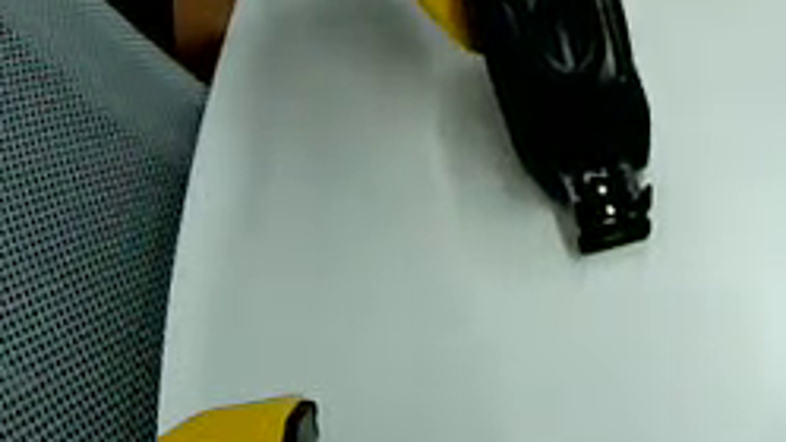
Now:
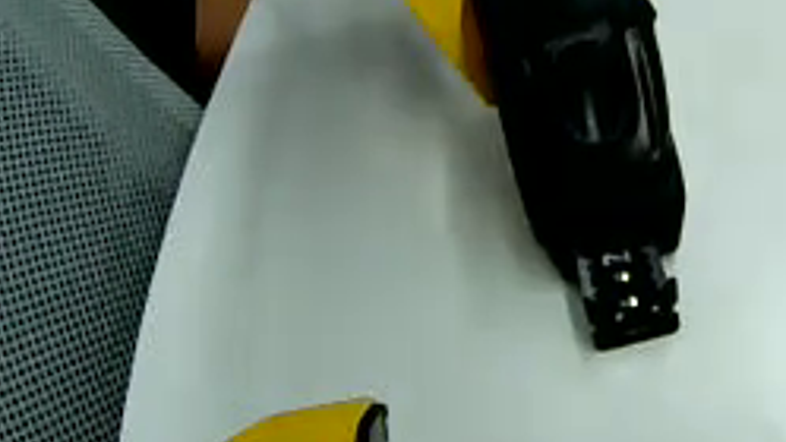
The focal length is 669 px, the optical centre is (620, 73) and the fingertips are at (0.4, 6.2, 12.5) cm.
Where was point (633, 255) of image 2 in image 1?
[610, 171]
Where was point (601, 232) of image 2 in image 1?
[580, 148]
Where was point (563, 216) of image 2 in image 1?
[546, 138]
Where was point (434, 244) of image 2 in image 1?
[431, 184]
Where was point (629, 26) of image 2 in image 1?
out of view
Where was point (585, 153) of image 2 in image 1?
[563, 80]
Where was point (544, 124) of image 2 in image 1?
[526, 62]
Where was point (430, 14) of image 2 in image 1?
out of view
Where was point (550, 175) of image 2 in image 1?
[533, 106]
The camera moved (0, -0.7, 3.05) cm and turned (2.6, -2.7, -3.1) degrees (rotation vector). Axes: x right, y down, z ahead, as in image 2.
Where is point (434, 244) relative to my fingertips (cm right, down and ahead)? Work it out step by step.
In image 1: (431, 184)
Lens distortion: too large to triangulate
Estimated depth ≈ 19.9 cm
Right of the camera ≈ -5.8 cm
Down from the camera ≈ 5.3 cm
From the fingertips = (right, down, depth) - fingertips = (-5.8, 5.3, 19.9) - (0.4, 6.2, 12.5) = (-6.2, -0.9, 7.4) cm
Would the fingertips close on that exact spot? no
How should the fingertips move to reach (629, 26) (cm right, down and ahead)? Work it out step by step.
In image 1: out of view, so can't triangulate
Estimated depth ≈ 17.2 cm
Right of the camera = (x - centre x) * depth / focal length = (629 - 620) * 17.2 / 669 = 0.2 cm
Down from the camera = (y - centre y) * depth / focal length = (26 - 73) * 17.2 / 669 = -1.2 cm
From the fingertips = (right, down, depth) - fingertips = (0.2, -1.2, 17.2) - (0.4, 6.2, 12.5) = (-0.2, -7.4, 4.7) cm
Would the fingertips close on that exact spot? no
